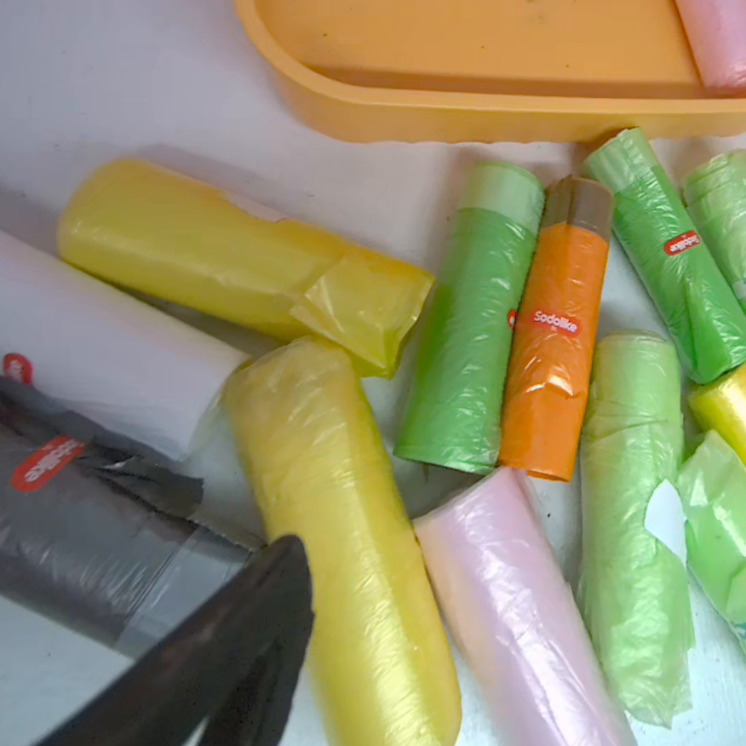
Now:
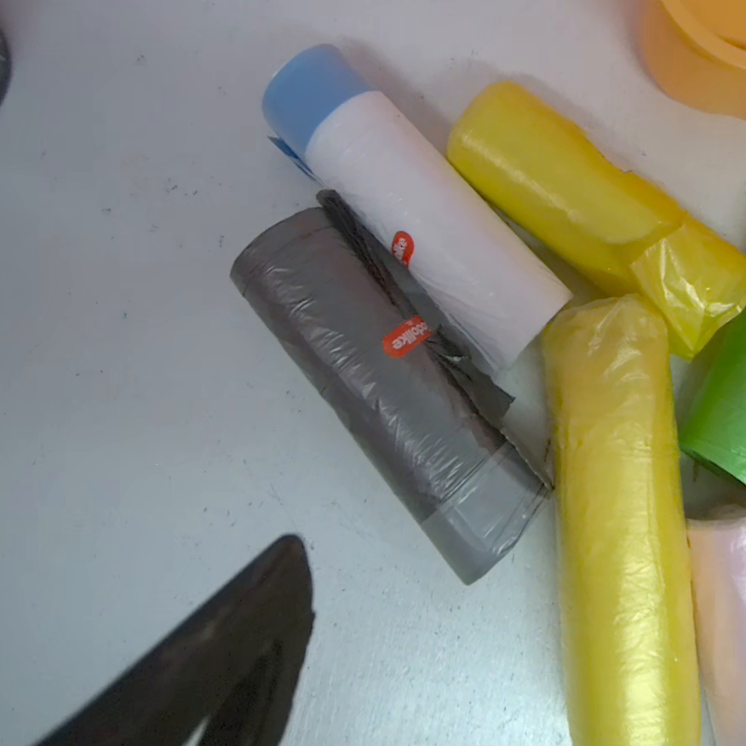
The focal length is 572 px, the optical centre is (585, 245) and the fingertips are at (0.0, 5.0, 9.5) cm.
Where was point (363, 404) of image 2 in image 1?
out of view
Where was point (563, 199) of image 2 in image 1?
[209, 265]
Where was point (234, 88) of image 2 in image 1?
out of view
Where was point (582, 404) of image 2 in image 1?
[271, 458]
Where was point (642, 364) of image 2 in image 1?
[327, 399]
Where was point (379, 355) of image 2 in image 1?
[8, 495]
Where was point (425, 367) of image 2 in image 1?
[77, 487]
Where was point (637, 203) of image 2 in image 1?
[292, 249]
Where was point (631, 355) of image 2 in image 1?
[313, 394]
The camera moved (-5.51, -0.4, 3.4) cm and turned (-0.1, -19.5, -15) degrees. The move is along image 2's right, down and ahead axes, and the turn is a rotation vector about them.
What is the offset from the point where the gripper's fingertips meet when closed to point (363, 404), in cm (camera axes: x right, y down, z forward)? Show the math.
Same point in image 1: out of view, so can't triangulate
Depth ~ 21.2 cm
Right of the camera ~ -8.2 cm
Down from the camera ~ 5.5 cm
From the fingertips = (right, down, depth) - fingertips = (-8.2, 5.5, 21.2) - (0.0, 5.0, 9.5) = (-8.2, 0.5, 11.7) cm
Is that point where the fingertips would close? no
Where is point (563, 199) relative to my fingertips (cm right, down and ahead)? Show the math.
Same point in image 1: (209, 265)
Lens distortion: small
Without the rotation = (209, 265) rotated by (0.1, 19.5, 15) degrees = (449, 200)
Shift in x = 449 - 563 = -114 px
Pixels from centre = 449 - 585 = -136 px
Depth = (focal length * move right - pixels from centre * move ahead) / shift = (572 * (-5.51) - (-136) * 3.4) / (-114) = (-3151.72 - (-462.4)) / (-114) = -2689.32 / (-114) = 23.6 cm
Right of the camera = (x - centre x) * depth / focal length = (563 - 585) * 23.6 / 572 = -0.9 cm
Down from the camera = (y - centre y) * depth / focal length = (199 - 245) * 23.6 / 572 = -1.9 cm
From the fingertips = (right, down, depth) - fingertips = (-0.9, -1.9, 23.6) - (0.0, 5.0, 9.5) = (-0.9, -6.9, 14.1) cm
Is that point where the fingertips would close? no
